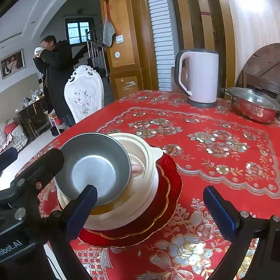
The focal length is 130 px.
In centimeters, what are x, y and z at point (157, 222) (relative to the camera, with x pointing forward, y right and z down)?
(14.3, 2.1, 10.3)

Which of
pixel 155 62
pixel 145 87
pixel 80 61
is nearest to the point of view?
pixel 155 62

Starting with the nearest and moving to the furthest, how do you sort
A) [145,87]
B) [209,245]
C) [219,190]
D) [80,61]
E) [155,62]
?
[209,245]
[219,190]
[155,62]
[145,87]
[80,61]

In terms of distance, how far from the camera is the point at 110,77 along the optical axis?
1.33 meters

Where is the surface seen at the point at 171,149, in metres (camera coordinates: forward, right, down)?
(0.305, 0.074, 0.023)

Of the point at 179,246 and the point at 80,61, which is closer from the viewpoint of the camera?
the point at 179,246

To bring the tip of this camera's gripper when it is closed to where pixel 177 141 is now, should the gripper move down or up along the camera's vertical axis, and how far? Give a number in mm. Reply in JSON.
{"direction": "up", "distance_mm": 40}

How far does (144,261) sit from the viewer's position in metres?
0.12

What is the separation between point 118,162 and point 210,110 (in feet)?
1.46

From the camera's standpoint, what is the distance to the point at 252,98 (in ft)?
1.38

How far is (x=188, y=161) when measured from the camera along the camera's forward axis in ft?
0.87

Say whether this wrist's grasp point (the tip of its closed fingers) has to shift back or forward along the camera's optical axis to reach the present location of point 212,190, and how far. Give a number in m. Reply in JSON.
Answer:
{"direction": "back", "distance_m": 0.038}

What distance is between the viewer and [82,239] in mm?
117

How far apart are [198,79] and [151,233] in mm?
524

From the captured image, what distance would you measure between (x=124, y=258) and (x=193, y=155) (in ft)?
0.80

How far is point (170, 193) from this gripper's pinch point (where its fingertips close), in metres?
0.07

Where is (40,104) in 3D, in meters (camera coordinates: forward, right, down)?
(2.454, -2.431, -0.898)

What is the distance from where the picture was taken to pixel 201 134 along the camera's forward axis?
0.34m

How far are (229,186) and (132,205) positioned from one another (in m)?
0.19

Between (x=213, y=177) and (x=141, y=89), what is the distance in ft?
3.73

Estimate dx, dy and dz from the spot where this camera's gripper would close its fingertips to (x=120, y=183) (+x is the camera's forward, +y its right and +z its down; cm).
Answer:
(3.9, -3.5, 1.1)

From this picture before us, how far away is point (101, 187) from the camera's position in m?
0.18

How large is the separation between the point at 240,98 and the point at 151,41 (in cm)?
98.4

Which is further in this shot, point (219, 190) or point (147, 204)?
point (219, 190)

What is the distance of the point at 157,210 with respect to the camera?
0.16 meters

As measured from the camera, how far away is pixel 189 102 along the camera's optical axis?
53.7cm

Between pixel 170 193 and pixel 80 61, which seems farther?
pixel 80 61
